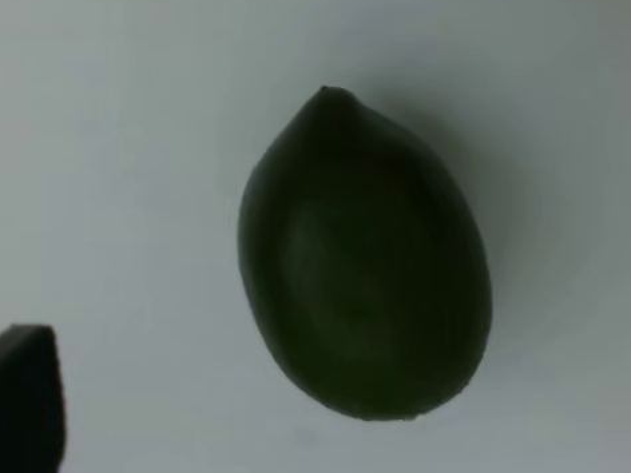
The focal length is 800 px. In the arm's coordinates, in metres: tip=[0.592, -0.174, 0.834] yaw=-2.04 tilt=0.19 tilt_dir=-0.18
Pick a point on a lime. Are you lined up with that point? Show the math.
Lime: at (364, 259)
Where the gripper would land: (373, 248)
Offset right in the image ≈ -0.002 m
Offset up in the image ≈ -0.003 m
Image right, in the arm's axes = (cos(yaw), sin(yaw)) = (cos(-2.04), sin(-2.04)) = (-0.452, -0.892)
Image up, in the arm's axes = (-sin(yaw), cos(yaw)) = (0.892, -0.452)
Move = offset right × image right + offset up × image up = -0.002 × (-0.452, -0.892) + (-0.003) × (0.892, -0.452) = (-0.002, 0.003) m
Target = tip + move = (0.592, -0.174) + (-0.002, 0.003) = (0.590, -0.171) m
Length of the move = √((-0.002)² + 0.003²) = 0.004 m
Lined up (within 0.02 m)? 0.004 < 0.02, so yes
